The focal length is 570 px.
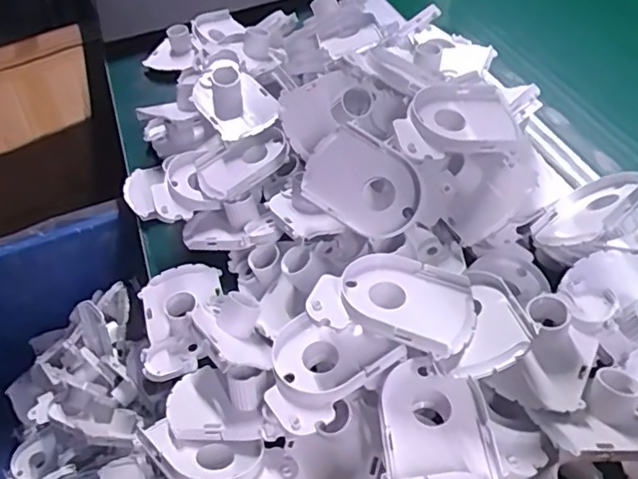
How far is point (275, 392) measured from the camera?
363 millimetres

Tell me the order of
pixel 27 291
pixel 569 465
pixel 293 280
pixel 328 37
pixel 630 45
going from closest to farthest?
pixel 569 465 < pixel 293 280 < pixel 328 37 < pixel 27 291 < pixel 630 45

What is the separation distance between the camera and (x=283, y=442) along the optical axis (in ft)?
1.25

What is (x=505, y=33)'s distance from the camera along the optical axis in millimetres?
1409

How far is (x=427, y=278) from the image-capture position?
0.39m

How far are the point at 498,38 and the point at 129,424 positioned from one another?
125.0cm

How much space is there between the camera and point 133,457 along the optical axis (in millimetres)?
654

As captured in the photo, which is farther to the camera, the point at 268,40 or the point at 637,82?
the point at 637,82

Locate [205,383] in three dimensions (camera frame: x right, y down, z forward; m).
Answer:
(-0.082, 0.104, 0.413)

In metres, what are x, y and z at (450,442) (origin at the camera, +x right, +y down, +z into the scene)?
(0.079, 0.121, 0.343)

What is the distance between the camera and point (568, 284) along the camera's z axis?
0.40 metres

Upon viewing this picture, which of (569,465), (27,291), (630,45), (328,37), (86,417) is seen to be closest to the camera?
(569,465)

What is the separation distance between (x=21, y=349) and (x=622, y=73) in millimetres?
1370

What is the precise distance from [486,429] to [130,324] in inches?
20.31

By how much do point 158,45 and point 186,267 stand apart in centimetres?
36.8

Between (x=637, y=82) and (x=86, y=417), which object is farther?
(x=637, y=82)

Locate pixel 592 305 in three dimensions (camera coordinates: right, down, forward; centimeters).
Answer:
(18.6, 4.5, 39.3)

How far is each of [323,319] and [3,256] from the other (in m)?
0.56

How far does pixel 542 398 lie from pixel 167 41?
59.8 cm

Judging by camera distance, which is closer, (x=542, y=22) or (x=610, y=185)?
(x=610, y=185)

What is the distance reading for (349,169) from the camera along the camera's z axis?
1.388ft

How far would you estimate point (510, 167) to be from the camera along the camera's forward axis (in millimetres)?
414

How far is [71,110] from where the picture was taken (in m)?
1.18
